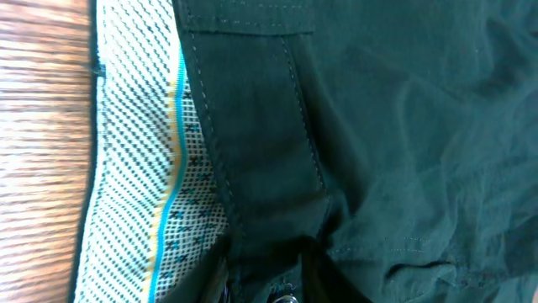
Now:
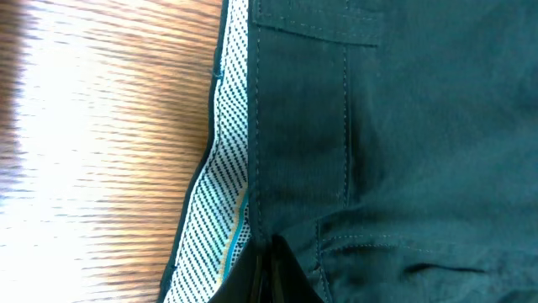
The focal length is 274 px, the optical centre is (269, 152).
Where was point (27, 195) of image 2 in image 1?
out of view
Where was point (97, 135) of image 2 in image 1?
out of view
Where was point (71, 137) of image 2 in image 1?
out of view
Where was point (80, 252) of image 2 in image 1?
out of view
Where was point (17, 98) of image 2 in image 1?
out of view
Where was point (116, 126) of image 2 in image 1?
out of view
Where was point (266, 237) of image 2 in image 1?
on the gripper
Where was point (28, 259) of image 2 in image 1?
out of view
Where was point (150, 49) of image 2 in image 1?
out of view
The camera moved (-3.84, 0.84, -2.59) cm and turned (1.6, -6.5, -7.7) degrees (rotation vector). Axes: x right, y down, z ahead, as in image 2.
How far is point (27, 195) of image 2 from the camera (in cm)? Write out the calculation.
Same point in image 1: out of view, so can't triangulate
Estimated depth ≈ 7.7 cm
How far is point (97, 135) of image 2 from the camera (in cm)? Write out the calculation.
Same point in image 1: out of view, so can't triangulate
Estimated depth ≈ 8.1 cm
